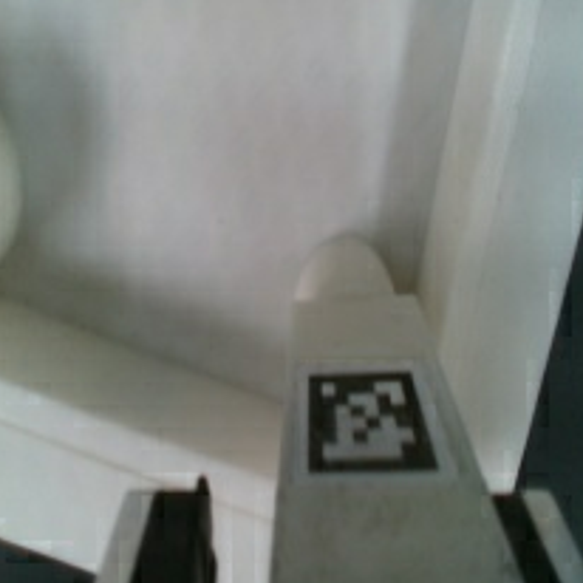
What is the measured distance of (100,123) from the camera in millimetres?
128

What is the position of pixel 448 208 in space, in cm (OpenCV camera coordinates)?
(4.1, -1.2, 11.7)

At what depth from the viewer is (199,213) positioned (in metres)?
0.132

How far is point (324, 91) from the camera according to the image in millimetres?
125

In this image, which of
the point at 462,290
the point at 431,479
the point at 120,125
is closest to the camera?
the point at 431,479

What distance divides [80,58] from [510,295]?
118 mm

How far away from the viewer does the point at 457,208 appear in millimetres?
111

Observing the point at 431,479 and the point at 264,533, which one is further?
the point at 264,533

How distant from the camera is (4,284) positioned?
0.137 m

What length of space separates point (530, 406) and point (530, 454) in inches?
1.60

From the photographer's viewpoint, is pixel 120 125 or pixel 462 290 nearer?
pixel 462 290

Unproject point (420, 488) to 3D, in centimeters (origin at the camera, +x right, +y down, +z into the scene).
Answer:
(1.8, 1.5, 6.2)

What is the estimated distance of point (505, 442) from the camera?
4.54 inches

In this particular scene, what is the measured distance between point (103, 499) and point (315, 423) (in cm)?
7.5

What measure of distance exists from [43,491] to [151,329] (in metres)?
0.037

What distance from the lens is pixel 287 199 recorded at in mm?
130

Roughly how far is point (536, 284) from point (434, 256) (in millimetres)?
25

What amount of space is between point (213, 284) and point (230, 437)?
0.027 metres

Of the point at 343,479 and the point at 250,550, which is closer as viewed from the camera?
the point at 343,479

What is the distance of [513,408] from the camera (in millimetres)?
113

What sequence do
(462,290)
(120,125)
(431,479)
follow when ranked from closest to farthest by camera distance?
(431,479) → (462,290) → (120,125)

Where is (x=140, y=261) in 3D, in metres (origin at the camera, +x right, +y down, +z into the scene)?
(-0.045, -0.005, 0.135)

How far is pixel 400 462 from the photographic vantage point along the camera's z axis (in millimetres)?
66
